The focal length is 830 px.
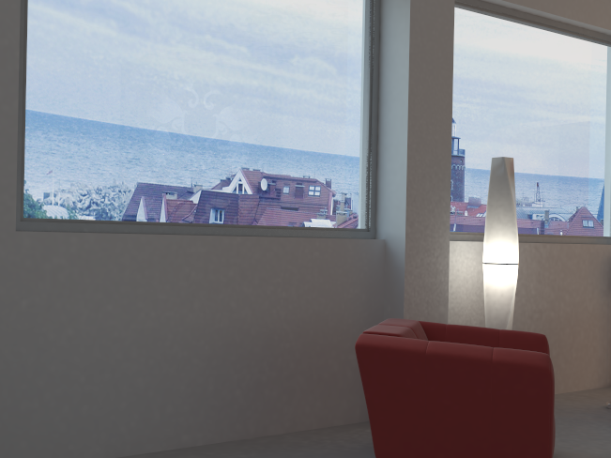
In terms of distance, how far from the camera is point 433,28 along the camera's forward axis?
551 cm

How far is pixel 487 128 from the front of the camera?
628cm

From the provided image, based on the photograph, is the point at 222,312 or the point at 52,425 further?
the point at 222,312

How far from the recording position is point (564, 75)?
22.3ft

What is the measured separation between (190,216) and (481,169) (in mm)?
2455

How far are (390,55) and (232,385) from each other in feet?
7.84

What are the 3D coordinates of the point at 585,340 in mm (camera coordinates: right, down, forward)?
(2299, 914, 6769)

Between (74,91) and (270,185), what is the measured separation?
4.32ft

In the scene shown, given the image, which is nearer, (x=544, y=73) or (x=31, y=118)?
(x=31, y=118)

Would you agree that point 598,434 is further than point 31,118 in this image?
Yes

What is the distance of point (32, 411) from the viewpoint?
421cm

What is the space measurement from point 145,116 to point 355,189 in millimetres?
1542

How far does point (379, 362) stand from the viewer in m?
3.93

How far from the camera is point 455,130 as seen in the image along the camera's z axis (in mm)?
6089

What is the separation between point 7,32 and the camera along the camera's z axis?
4.15m

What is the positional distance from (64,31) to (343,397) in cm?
276

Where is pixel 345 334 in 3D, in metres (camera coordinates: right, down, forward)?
(0.26, 0.68, 5.35)

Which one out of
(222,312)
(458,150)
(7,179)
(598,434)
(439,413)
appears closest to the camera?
(439,413)

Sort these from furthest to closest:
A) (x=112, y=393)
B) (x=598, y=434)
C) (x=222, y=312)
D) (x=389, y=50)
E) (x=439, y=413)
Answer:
(x=389, y=50)
(x=598, y=434)
(x=222, y=312)
(x=112, y=393)
(x=439, y=413)

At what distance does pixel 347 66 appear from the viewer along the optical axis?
18.1ft

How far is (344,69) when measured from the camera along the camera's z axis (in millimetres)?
5504

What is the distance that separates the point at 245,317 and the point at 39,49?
1.86m

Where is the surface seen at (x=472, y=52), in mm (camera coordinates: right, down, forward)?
(1245, -1317, 6189)
